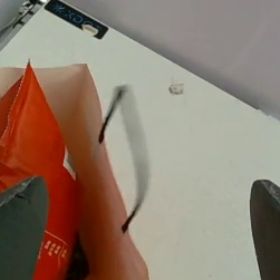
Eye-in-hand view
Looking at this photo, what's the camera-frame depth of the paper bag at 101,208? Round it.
about 38 cm
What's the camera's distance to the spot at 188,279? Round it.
about 59 cm
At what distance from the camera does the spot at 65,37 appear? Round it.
about 74 cm
